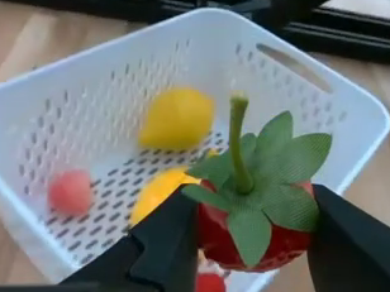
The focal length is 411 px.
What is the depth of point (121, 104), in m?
0.262
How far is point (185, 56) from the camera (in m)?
0.290
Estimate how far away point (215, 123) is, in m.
0.320
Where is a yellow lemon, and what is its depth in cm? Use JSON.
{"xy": [177, 119], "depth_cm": 27.4}
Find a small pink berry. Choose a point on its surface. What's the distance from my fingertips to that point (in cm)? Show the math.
Where the fingertips would meet: at (250, 203), depth: about 11.0 cm
Small pink berry: at (67, 191), depth: about 23.9 cm
Forward = object depth - fingertip depth = 23.9 - 11.0 = 12.9 cm
Right of the fingertips: about -9.5 cm
Down from the fingertips: about 1.6 cm
Straight-line distance = sqrt(forward^2 + right^2 + down^2) = sqrt(12.9^2 + (-9.5)^2 + 1.6^2) = 16.1 cm
